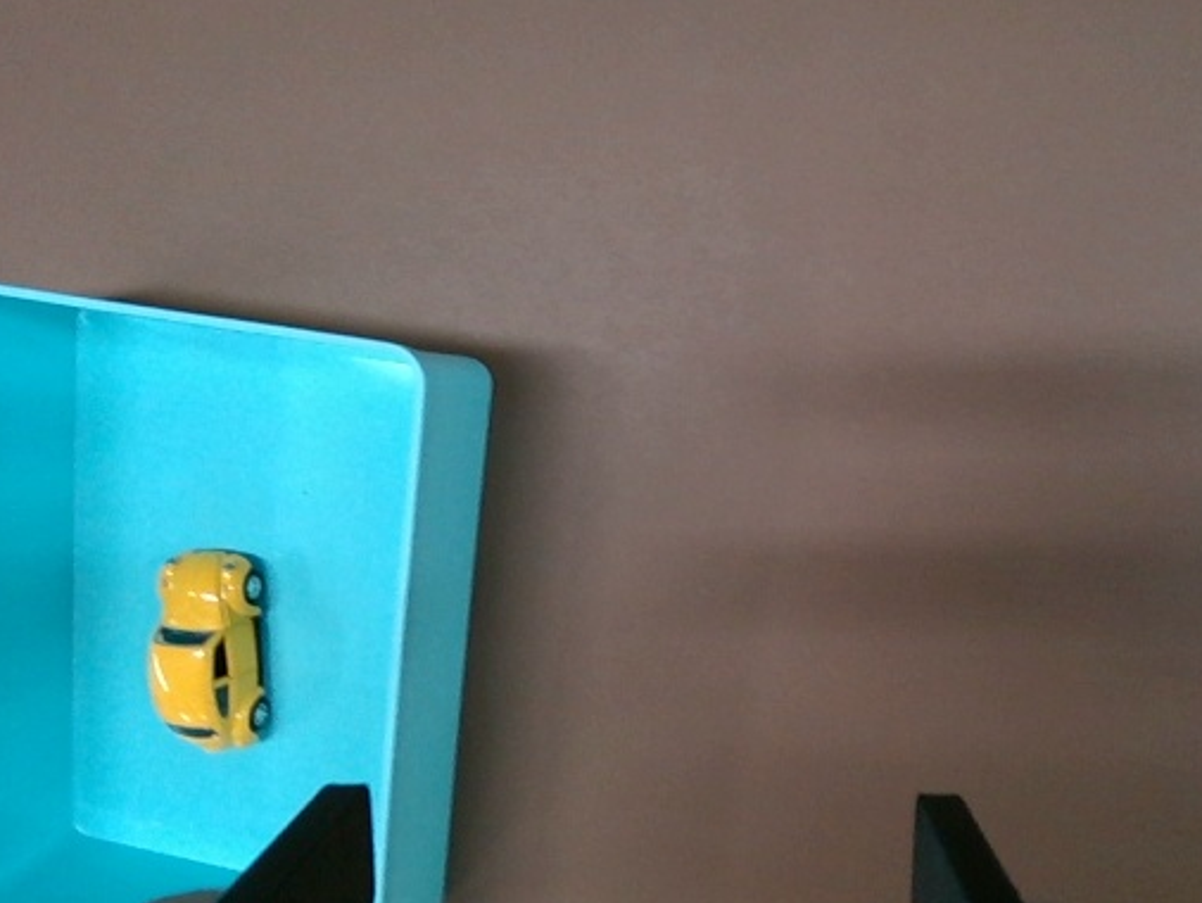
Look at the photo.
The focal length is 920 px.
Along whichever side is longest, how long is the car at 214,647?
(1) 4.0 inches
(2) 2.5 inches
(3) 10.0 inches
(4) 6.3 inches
(1)
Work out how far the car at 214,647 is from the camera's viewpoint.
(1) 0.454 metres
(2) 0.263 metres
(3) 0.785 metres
(1)
